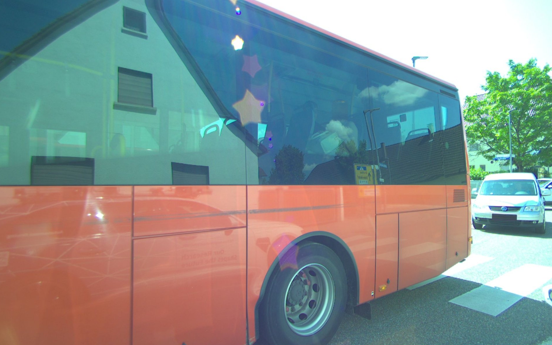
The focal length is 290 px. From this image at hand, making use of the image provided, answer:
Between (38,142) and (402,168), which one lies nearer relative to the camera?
(38,142)

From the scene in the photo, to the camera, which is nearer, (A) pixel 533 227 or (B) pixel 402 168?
(B) pixel 402 168

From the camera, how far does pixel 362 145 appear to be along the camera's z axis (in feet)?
9.64

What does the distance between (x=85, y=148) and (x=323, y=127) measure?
2344mm

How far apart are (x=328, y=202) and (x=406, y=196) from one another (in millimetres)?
1264

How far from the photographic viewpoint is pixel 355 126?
2983mm

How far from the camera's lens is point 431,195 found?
3.67 m

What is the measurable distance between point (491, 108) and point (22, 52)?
3258cm

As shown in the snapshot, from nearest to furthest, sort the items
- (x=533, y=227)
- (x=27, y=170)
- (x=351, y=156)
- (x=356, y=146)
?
(x=27, y=170)
(x=351, y=156)
(x=356, y=146)
(x=533, y=227)

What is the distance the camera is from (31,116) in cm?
146

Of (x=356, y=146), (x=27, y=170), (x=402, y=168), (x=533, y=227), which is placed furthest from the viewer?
(x=533, y=227)

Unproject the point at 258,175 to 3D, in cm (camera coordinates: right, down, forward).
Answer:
(-13, 3, 216)

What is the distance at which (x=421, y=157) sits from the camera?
12.4 feet

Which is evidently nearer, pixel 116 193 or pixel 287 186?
pixel 116 193

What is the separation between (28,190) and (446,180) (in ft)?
14.4

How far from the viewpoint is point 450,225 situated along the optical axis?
3.94 m

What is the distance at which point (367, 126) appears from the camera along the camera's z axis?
10.0ft

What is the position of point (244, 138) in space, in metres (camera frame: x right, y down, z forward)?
(-0.25, -0.26, 2.29)

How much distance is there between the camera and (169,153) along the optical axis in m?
1.81

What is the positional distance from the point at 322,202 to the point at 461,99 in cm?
354

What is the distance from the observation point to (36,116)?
1501 mm

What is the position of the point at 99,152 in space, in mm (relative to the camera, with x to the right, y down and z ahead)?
(-989, -108, 1621)

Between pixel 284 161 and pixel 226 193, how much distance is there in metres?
0.57
